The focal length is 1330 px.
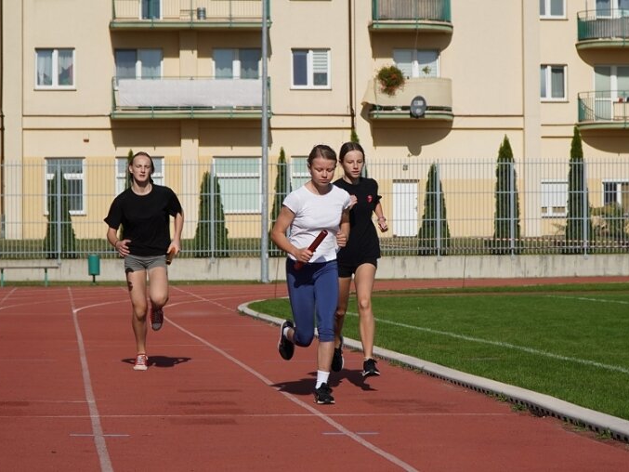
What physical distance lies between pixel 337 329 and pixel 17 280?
2311cm

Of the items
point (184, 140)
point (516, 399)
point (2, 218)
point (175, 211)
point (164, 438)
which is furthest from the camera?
point (184, 140)

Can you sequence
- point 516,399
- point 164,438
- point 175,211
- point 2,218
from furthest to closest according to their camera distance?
1. point 2,218
2. point 175,211
3. point 516,399
4. point 164,438

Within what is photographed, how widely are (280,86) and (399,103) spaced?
431 centimetres

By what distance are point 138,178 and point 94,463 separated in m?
5.70

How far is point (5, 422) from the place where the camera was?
9.80 m

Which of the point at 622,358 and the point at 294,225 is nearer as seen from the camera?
the point at 294,225

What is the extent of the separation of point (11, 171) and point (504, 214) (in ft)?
41.4

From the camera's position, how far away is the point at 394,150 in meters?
48.3

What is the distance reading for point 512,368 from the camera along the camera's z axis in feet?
42.3

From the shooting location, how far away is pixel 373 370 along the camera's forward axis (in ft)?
39.2

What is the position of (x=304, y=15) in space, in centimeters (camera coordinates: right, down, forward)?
(-36, -782, 4728)

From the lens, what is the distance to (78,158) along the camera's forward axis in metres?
46.9

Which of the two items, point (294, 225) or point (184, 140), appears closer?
point (294, 225)

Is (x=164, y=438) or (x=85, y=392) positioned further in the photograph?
(x=85, y=392)

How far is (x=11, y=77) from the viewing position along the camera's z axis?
46.1 meters

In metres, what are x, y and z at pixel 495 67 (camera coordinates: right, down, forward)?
(6.56, -6.10, 48.36)

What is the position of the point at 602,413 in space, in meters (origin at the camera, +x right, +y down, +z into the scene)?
(2.09, 1.29, 9.68)

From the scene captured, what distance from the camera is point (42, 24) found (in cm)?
4602

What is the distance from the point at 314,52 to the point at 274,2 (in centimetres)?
225

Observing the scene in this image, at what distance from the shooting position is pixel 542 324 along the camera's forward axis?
18.5 m

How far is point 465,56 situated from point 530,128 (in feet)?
11.5

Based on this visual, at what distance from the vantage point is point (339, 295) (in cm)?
1242
